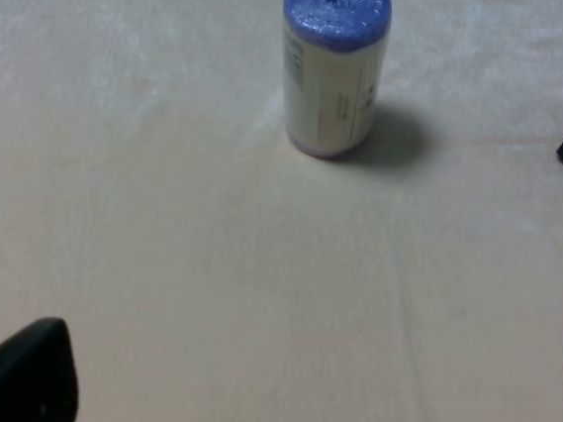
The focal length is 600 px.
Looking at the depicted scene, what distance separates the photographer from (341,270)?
35.0cm

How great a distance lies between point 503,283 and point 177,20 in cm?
30.1

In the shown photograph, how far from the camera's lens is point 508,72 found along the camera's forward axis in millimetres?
450

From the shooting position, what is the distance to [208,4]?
1.552 ft

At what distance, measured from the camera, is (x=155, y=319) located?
325 millimetres

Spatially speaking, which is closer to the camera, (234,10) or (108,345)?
(108,345)

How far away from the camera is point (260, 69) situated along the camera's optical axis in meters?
0.436

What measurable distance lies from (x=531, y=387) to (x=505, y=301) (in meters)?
0.254

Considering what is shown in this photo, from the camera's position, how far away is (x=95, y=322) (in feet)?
1.071

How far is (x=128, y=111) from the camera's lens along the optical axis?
40.7cm

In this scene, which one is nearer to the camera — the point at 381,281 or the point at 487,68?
the point at 381,281

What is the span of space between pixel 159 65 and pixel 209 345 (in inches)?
8.41

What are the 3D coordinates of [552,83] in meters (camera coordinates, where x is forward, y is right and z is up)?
(0.444, 0.202, 0.095)

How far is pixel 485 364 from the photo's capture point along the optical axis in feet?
1.064

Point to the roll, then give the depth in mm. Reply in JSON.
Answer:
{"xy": [334, 61], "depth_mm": 331}

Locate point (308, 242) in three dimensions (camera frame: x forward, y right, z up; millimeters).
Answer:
(360, 16, -19)

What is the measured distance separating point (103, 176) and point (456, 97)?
0.826ft
